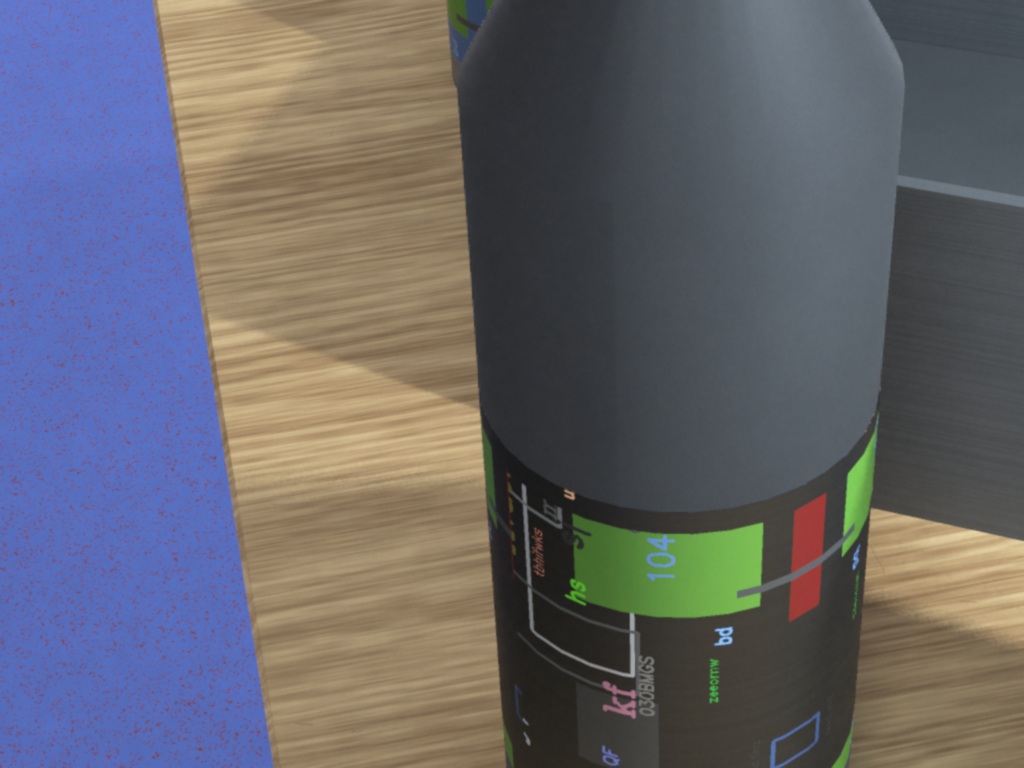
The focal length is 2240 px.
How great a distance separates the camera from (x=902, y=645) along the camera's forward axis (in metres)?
0.637

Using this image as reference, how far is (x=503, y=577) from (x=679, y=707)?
4.9 centimetres

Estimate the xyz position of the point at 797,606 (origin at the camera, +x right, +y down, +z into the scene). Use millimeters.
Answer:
(62, 48, 488)

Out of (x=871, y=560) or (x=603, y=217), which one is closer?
(x=603, y=217)

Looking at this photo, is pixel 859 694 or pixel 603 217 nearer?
pixel 603 217

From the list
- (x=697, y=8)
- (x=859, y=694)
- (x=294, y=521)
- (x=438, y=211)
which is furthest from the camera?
(x=438, y=211)

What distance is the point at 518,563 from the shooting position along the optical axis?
1.631 ft

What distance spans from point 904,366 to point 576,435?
211 millimetres

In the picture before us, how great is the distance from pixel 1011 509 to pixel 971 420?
1.35 inches

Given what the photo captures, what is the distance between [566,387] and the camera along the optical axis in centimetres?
44.7

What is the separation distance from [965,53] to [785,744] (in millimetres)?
419

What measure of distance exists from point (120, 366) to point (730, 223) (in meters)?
1.533

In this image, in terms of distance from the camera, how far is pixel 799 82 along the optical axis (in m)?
0.409

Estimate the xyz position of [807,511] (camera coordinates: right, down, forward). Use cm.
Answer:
(6.2, 2.7, 47.0)

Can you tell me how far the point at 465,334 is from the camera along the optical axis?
0.751 metres

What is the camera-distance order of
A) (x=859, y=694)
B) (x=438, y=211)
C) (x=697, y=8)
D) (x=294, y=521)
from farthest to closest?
(x=438, y=211), (x=294, y=521), (x=859, y=694), (x=697, y=8)

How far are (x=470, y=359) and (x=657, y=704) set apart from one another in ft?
0.851

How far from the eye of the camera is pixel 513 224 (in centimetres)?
43.1

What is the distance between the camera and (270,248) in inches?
31.20

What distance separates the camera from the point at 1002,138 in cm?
81.8

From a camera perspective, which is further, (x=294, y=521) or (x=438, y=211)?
(x=438, y=211)

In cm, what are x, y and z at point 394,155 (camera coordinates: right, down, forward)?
(-4.4, -8.5, 83.3)

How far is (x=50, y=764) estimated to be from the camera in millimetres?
1571
